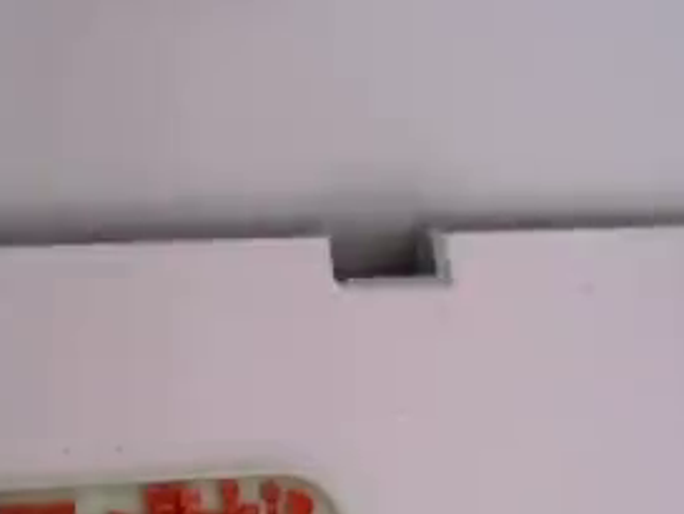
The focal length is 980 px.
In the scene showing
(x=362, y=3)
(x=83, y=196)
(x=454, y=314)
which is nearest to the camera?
(x=362, y=3)

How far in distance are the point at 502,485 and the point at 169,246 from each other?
21.4 centimetres

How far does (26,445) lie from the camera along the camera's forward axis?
18.03 inches

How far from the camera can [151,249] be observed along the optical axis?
51.9cm

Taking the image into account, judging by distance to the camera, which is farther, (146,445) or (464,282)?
(464,282)

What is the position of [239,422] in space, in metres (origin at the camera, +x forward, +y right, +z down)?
(0.488, -0.052, 0.084)

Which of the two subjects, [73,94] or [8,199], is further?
[8,199]

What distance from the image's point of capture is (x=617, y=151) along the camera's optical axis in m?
0.55

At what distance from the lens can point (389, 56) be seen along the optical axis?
44.7 centimetres

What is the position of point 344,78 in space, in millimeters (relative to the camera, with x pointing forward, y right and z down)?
(456, 0, -79)

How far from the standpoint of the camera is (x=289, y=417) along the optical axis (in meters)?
0.50

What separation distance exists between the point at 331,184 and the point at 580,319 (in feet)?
0.52

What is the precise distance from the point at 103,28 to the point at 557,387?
0.985ft

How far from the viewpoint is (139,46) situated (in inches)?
16.25

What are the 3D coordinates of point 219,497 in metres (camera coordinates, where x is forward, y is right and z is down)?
(0.461, -0.059, 0.116)

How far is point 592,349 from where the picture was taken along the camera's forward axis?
0.55m

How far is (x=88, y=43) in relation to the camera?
1.331ft

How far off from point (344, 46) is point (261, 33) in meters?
0.04

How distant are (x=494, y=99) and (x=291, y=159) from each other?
103 mm

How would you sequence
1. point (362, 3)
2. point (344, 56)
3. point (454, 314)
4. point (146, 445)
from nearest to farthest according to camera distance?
point (362, 3), point (344, 56), point (146, 445), point (454, 314)

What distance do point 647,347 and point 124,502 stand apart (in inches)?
11.84

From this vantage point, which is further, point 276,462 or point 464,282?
point 464,282

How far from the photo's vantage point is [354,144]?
50.5 cm
